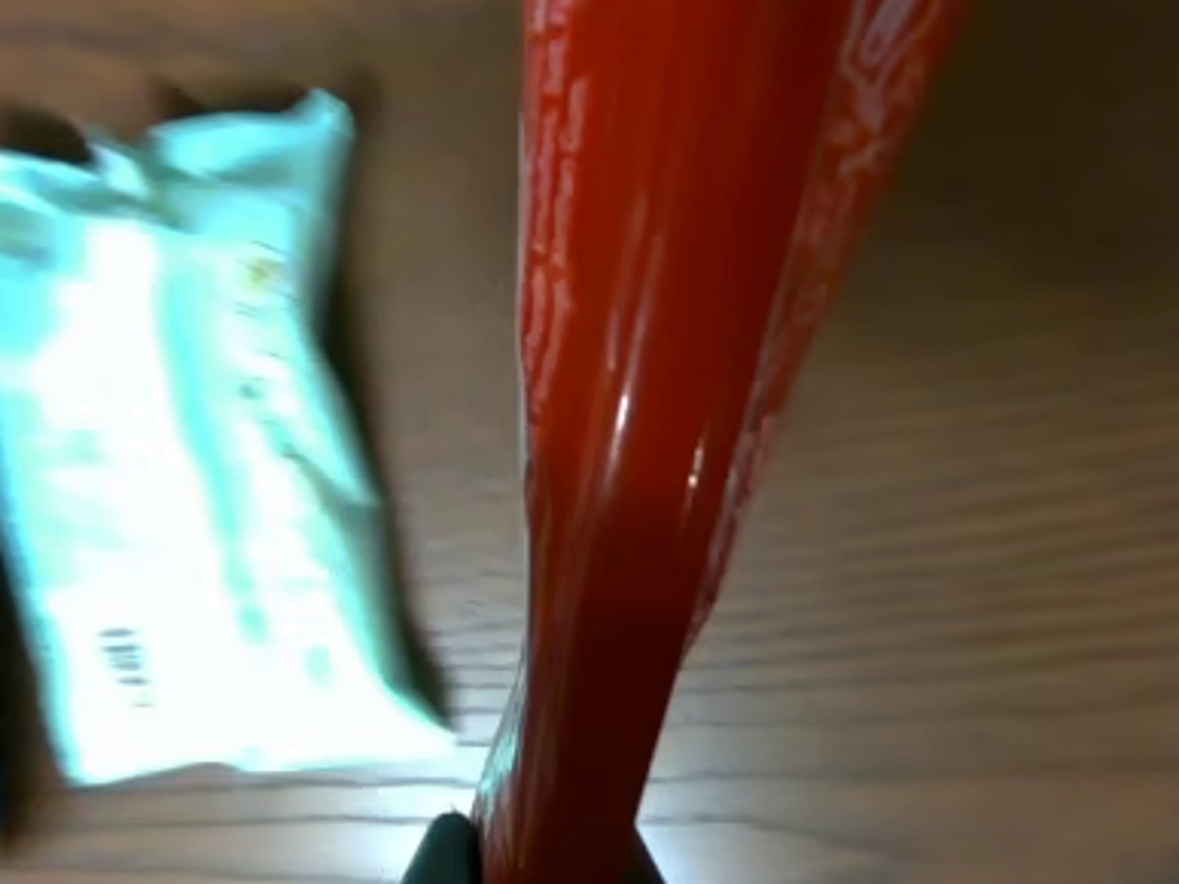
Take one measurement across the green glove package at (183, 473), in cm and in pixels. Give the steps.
Real size ≈ 12.3 cm
Edge pixels: (131, 147), (230, 764)
Size in pixels = √((230 − 131)² + (764 − 147)²) = 625 px
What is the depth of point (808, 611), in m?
0.197
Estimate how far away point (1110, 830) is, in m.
0.196
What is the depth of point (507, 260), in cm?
19.5
